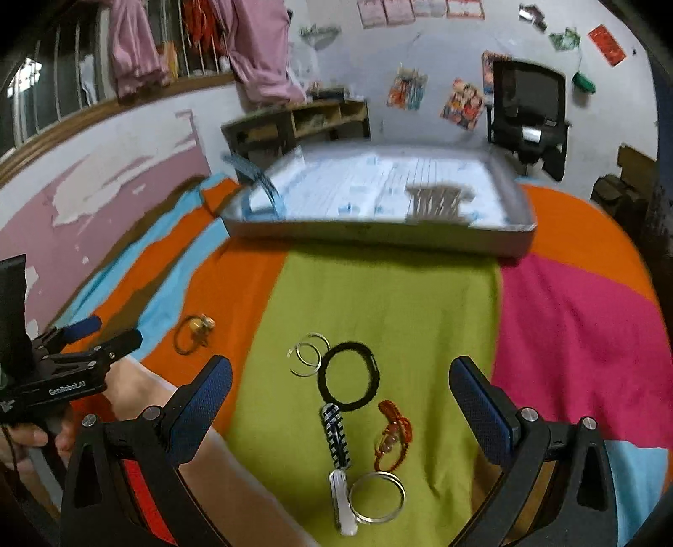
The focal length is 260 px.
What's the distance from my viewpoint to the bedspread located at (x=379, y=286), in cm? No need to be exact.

approximately 23 centimetres

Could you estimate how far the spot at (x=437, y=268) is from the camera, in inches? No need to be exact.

approximately 9 inches

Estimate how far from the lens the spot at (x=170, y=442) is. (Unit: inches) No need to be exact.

approximately 2 inches

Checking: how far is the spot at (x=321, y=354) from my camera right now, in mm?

approximately 218 millimetres

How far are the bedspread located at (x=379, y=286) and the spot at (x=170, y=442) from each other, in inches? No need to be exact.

approximately 8 inches

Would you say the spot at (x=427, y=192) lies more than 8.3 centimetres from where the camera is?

yep

